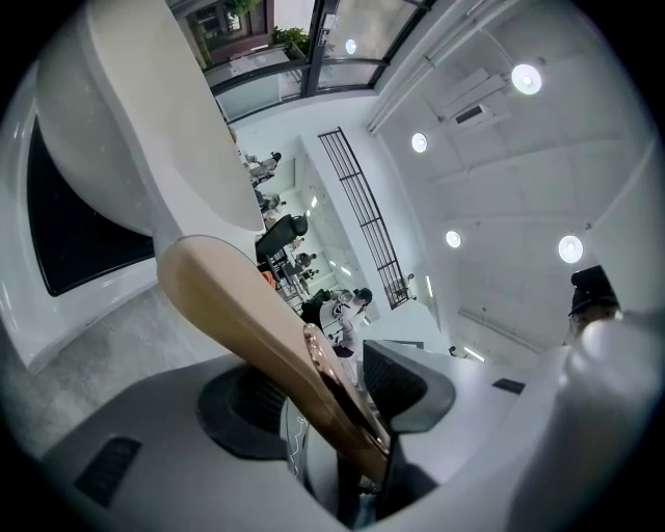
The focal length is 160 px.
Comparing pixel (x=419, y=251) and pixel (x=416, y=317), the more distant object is pixel (x=419, y=251).
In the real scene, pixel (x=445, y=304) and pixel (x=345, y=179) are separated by 5.6 m, point to point.
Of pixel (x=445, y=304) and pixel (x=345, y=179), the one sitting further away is pixel (x=445, y=304).
